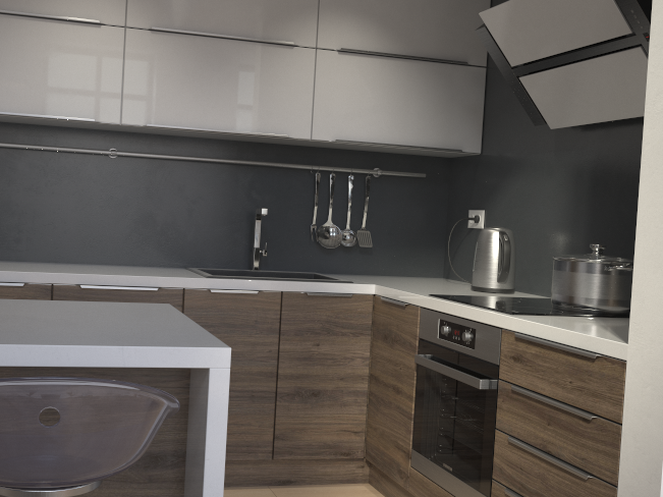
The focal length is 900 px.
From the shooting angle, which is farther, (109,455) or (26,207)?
(26,207)

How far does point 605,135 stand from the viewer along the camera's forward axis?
3.34m

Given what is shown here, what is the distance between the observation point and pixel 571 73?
320cm

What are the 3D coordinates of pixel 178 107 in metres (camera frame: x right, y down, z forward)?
(-0.64, -0.59, 3.75)

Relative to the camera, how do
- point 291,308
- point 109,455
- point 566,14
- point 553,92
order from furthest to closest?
point 291,308, point 553,92, point 566,14, point 109,455

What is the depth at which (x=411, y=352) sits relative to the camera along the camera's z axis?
339 centimetres

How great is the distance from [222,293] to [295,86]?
0.99 meters

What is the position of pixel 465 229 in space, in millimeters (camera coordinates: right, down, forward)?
(636, -89, 4328)

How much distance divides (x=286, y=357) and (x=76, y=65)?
57.4 inches

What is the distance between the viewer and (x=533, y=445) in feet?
8.48

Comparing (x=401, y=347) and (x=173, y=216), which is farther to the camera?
(x=173, y=216)

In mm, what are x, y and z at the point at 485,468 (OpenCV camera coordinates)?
(477, 686, 2838)

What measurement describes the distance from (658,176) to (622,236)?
1.11 meters

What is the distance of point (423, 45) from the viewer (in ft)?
13.4

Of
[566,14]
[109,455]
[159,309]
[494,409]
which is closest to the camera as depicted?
[109,455]

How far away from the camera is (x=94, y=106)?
3641 mm

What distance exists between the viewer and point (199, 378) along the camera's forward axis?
183 centimetres

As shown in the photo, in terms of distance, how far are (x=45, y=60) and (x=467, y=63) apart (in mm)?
1864

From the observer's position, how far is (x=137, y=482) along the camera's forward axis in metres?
1.90

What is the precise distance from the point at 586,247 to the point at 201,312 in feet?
4.88

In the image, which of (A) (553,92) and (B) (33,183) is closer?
(A) (553,92)

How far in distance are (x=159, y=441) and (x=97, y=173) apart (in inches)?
90.2

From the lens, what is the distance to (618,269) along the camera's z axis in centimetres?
290
